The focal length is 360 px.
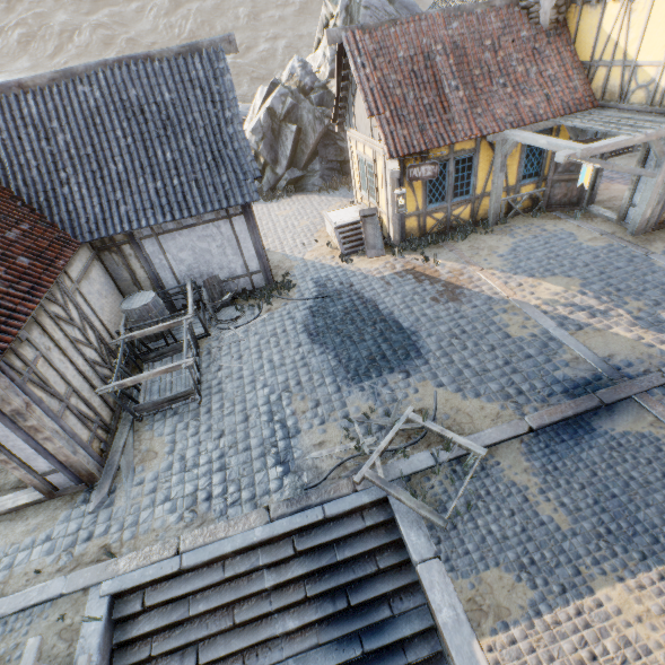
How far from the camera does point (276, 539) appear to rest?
5614 mm

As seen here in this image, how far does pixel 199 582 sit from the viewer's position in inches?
211

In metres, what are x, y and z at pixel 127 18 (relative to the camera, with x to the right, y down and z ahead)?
(-32.58, -49.79, 58.03)

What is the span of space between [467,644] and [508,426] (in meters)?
3.25

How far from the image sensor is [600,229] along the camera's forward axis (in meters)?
10.9

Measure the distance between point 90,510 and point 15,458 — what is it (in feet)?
4.84

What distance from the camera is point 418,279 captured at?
1042 centimetres

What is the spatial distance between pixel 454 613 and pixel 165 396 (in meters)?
6.43

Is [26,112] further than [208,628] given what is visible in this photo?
Yes

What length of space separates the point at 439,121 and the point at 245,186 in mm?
5814

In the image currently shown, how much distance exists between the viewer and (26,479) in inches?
245

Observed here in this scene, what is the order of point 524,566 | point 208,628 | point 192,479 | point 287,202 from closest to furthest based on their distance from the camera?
point 524,566
point 208,628
point 192,479
point 287,202

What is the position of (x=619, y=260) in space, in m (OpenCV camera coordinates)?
(7.66, -1.93, 9.60)

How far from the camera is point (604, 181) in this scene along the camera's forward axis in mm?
13578

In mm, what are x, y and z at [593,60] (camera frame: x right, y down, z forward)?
(7485, -7798, 10361)

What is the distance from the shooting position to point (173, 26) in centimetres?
5587

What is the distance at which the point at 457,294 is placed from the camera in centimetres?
958

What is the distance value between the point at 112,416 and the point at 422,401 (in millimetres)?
6603

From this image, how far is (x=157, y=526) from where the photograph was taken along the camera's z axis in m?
5.96

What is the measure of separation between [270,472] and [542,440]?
471 centimetres

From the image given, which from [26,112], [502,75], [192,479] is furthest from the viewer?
[502,75]

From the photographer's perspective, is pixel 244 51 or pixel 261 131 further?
pixel 244 51
